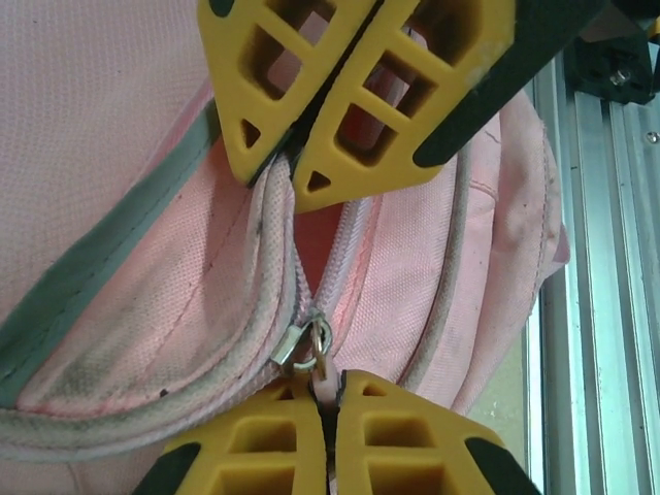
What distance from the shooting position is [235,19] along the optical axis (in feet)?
0.211

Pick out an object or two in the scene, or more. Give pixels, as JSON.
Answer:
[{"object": "zip", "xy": [335, 242]}]

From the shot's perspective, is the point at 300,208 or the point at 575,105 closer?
the point at 300,208

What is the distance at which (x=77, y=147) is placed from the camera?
0.100 meters

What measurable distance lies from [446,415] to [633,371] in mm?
232

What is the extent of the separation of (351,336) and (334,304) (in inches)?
0.49

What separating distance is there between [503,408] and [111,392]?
0.653 ft

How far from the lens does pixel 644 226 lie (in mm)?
268

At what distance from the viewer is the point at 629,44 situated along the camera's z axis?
0.308 metres

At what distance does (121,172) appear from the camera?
9.6 cm

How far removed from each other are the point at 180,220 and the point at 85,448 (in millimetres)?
47

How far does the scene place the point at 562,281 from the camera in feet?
0.793

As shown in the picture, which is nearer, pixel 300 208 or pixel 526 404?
pixel 300 208

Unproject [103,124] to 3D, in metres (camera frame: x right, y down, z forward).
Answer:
(-0.057, -0.032, 0.103)

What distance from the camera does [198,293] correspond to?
0.278 feet

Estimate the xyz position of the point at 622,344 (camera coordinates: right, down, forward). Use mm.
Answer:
(175, 58, 237)

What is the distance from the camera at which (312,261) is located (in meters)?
0.095

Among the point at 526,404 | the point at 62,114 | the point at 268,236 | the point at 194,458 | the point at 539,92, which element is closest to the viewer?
the point at 194,458
